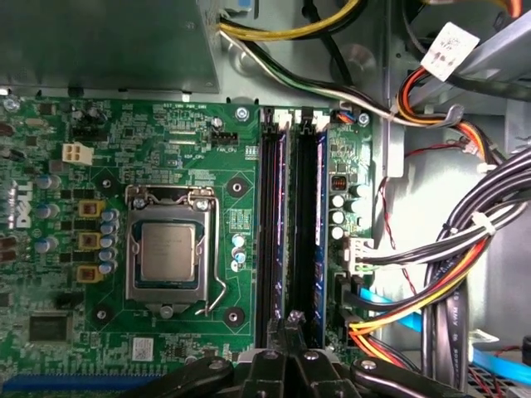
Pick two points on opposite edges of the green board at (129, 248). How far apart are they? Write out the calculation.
Physical size ≈ 15.9 cm
Opposite edges: (129, 100), (129, 374)
Size in the image = 374 − 100 = 274 px
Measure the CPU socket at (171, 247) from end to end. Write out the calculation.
Physical size ≈ 7.2 cm
Opposite edges: (171, 186), (172, 312)
Size in the image = √((172 − 171)² + (312 − 186)²) = 126 px
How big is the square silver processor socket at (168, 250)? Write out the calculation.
Physical size ≈ 3.2 cm
Opposite edges: (168, 223), (168, 280)
Size in the image = 280 − 223 = 57 px
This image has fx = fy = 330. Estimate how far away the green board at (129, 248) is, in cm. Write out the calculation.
Depth = focal length × physical size / size in the image = 330 × 15.9 / 274 = 19.1 cm
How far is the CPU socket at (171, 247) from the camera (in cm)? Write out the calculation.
Depth = focal length × physical size / size in the image = 330 × 7.2 / 126 = 18.9 cm
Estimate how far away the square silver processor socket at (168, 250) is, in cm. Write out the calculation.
Depth = focal length × physical size / size in the image = 330 × 3.2 / 57 = 18.5 cm
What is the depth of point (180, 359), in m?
0.188
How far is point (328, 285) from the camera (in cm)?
19.1
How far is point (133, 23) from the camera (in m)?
0.128
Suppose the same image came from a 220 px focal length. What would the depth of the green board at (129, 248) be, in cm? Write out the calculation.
Depth = focal length × physical size / size in the image = 220 × 15.9 / 274 = 12.8 cm
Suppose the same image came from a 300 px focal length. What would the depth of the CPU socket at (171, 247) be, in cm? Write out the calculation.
Depth = focal length × physical size / size in the image = 300 × 7.2 / 126 = 17.1 cm
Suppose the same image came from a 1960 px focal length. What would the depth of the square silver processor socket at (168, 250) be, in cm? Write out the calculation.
Depth = focal length × physical size / size in the image = 1960 × 3.2 / 57 = 110.0 cm
